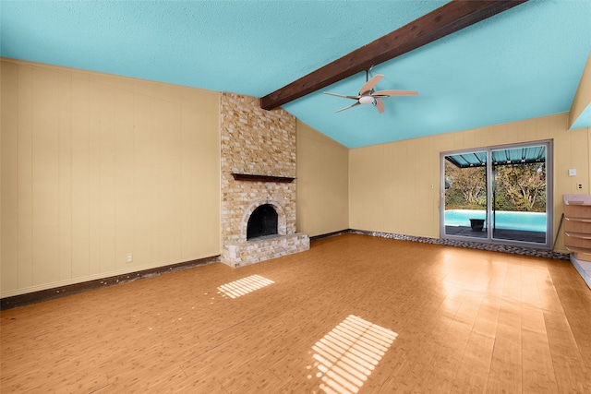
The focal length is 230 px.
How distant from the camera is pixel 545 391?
1.50 m

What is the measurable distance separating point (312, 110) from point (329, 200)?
2635 millimetres

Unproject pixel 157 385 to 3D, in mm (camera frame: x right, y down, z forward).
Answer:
(-943, 1287, 1576)

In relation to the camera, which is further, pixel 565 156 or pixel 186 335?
pixel 565 156

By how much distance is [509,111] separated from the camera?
4.47 m

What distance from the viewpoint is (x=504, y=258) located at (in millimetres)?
4512

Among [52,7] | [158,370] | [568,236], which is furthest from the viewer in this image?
[568,236]

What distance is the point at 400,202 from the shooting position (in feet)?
21.2

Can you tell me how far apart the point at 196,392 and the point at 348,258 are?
354 cm

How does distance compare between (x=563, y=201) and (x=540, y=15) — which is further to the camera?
(x=563, y=201)

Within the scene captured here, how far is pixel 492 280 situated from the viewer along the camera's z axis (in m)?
3.39

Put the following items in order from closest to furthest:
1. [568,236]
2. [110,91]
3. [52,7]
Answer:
[52,7], [110,91], [568,236]

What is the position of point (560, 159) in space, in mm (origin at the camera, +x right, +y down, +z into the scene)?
(4980, -713, 4344)

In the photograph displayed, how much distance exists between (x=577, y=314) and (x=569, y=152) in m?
3.48

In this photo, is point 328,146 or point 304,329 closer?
point 304,329

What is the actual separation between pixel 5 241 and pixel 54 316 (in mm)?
1081

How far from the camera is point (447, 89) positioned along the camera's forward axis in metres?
4.00

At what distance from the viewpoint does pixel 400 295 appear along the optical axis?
2930 mm

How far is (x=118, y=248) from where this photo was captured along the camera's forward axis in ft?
11.1

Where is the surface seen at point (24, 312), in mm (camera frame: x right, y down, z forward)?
(-3072, 1308, 2615)

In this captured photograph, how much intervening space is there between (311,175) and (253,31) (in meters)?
3.93

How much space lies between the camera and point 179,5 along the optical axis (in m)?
2.30

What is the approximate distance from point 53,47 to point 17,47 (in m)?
0.31
